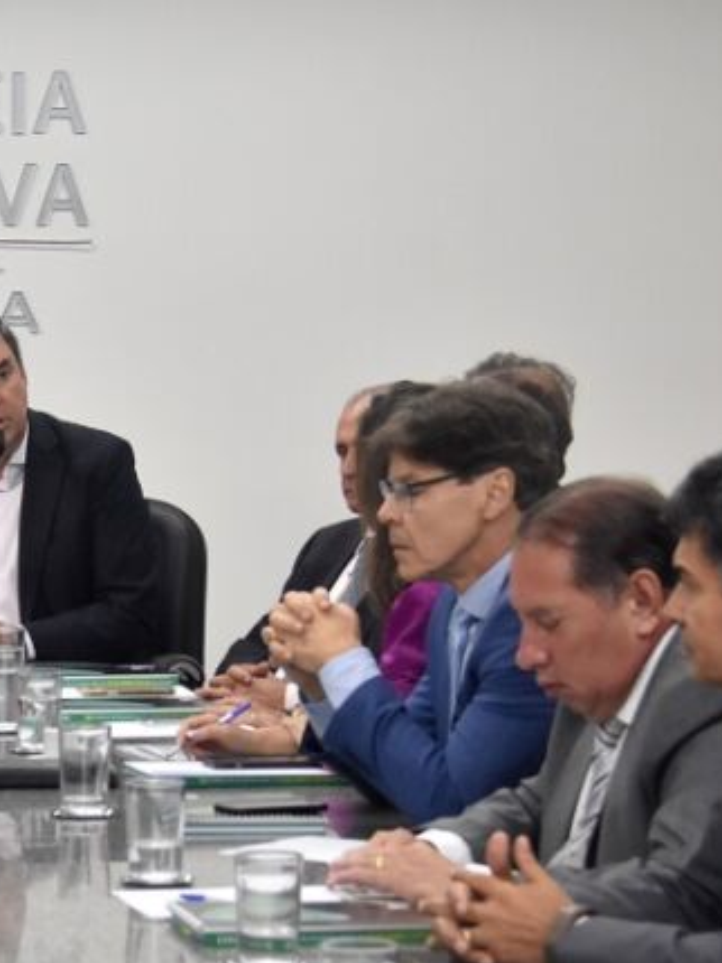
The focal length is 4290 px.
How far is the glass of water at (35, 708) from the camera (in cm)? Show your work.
Edge pixels: (42, 670), (36, 756)
Physical size ≈ 12.8 cm
Size in pixels = √((42 − 36)² + (756 − 670)²) = 86 px
Distance from the camera = focal length × physical size / size in pixels = 4290 × 12.8 / 86 = 638.5 cm
